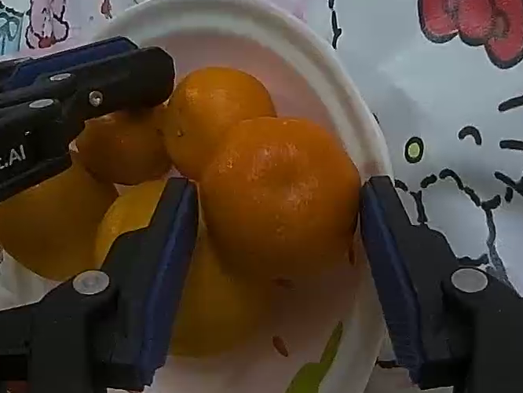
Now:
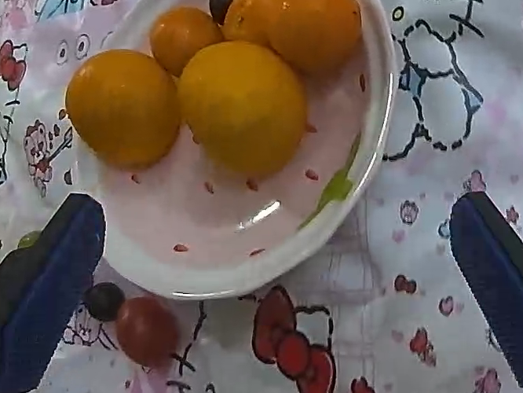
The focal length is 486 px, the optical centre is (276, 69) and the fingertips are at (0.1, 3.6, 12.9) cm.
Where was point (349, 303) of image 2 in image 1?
out of view
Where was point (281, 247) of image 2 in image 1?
out of view
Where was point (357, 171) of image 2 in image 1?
out of view
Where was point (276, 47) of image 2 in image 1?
[212, 216]
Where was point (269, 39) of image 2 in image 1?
[205, 197]
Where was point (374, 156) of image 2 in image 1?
[356, 385]
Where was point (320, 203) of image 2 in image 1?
out of view
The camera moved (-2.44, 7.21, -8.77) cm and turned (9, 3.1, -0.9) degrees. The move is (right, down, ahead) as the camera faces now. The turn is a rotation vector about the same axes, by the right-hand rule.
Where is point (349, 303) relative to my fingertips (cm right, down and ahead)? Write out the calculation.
Same point in image 1: out of view, so can't triangulate
Depth ~ 18.4 cm
Right of the camera ~ 3.1 cm
Down from the camera ~ 9.8 cm
From the fingertips = (right, down, depth) - fingertips = (3.1, 9.8, 18.4) - (0.1, 3.6, 12.9) = (3.0, 6.2, 5.5) cm
Would the fingertips close on that exact spot? no
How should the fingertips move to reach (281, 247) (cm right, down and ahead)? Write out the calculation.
Same point in image 1: out of view, so can't triangulate
Depth ~ 19.6 cm
Right of the camera ~ 0.2 cm
Down from the camera ~ 7.6 cm
From the fingertips = (right, down, depth) - fingertips = (0.2, 7.6, 19.6) - (0.1, 3.6, 12.9) = (0.1, 4.0, 6.7) cm
Would the fingertips close on that exact spot? no
